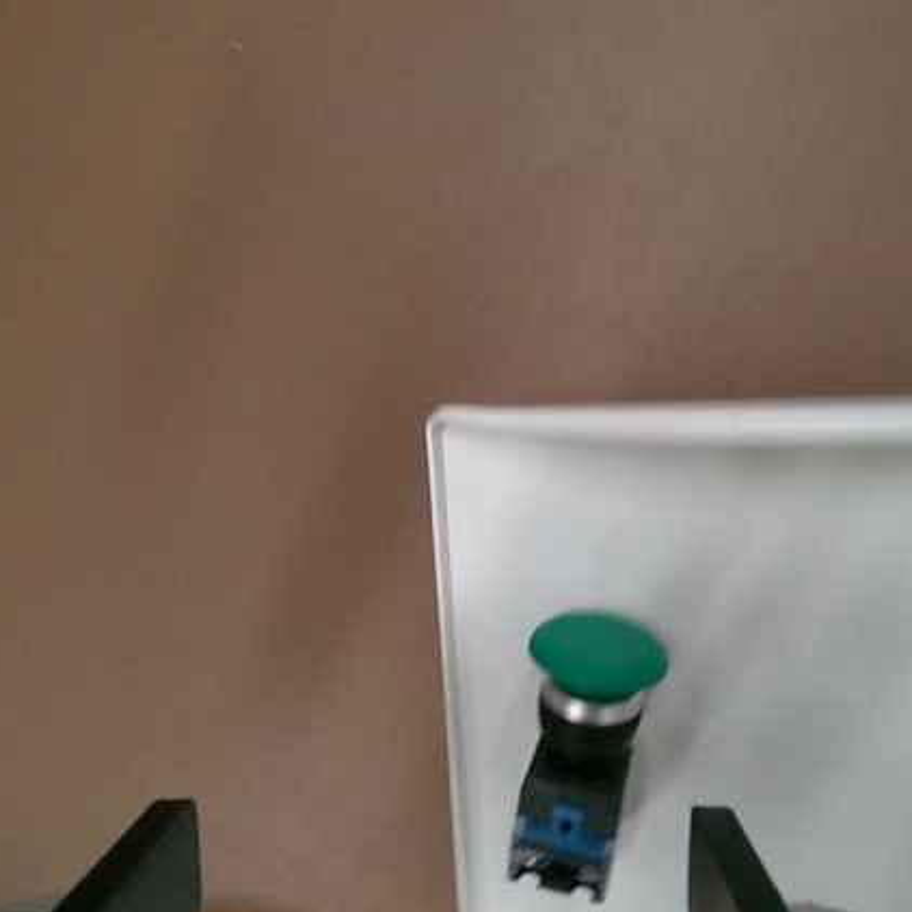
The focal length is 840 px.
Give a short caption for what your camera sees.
Green push button in white tray

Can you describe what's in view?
A push button with a green mushroom-shaped head and a black and blue body lies in a white tray on a brown surface, with two dark gripper fingers at the bottom of the view.

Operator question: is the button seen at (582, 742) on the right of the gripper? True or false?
True.

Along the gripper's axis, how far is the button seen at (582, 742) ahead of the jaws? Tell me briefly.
110 millimetres from the fingertips.

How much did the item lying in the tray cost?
I can't tell its price from the image.

